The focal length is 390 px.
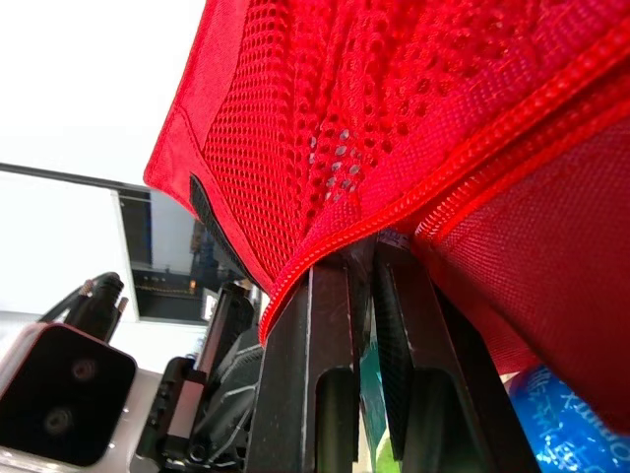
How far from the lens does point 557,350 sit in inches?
2.80

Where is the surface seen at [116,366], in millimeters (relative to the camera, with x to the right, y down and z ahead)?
(-77, 50, 146)

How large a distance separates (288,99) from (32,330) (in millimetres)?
122

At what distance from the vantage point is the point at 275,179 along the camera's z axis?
11.1cm

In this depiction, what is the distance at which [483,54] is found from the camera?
0.215 ft

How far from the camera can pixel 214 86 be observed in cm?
14.3

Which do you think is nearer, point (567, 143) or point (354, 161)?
point (567, 143)

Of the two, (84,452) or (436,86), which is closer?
(436,86)

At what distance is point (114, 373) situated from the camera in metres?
0.144

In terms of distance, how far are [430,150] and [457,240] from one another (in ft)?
0.057

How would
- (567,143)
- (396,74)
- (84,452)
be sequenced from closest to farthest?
(567,143), (396,74), (84,452)

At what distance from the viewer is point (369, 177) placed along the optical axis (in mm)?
80

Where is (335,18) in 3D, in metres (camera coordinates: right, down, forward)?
(0.004, -0.052, 0.091)

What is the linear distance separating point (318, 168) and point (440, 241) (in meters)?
0.037

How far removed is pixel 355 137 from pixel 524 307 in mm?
49

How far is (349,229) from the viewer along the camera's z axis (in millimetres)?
72

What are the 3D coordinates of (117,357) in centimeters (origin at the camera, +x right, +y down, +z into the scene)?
(-7.8, 4.8, 14.8)

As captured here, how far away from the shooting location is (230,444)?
0.430 feet

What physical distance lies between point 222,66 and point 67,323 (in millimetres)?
115

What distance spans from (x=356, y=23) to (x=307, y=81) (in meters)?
0.019

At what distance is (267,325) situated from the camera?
79mm

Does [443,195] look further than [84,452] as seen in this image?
No

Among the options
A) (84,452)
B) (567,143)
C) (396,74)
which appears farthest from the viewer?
(84,452)
